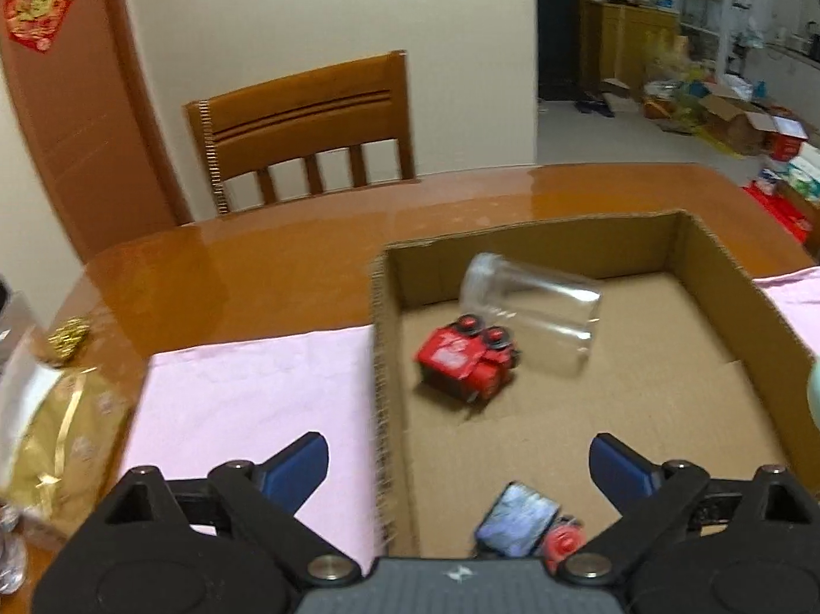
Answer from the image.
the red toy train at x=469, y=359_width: 5.6cm
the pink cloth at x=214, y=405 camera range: 29.2cm
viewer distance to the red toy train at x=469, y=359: 25.8cm
